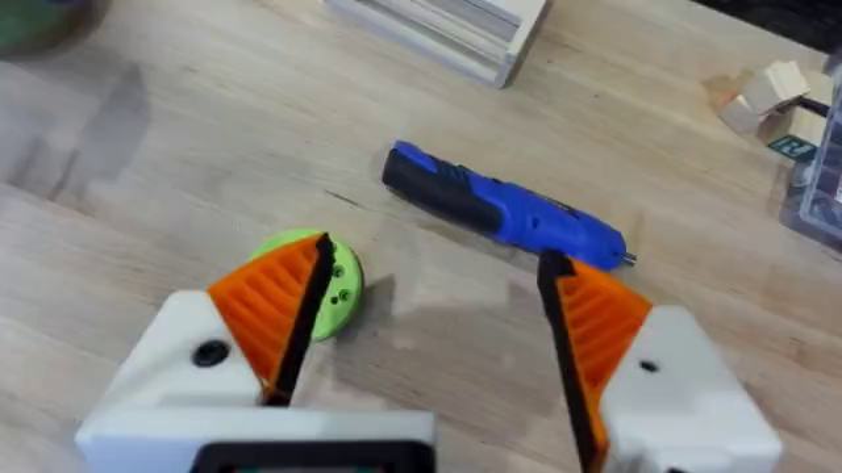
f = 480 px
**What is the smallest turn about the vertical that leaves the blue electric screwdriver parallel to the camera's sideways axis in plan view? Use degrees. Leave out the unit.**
21

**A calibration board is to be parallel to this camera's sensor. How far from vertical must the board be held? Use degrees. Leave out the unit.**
78

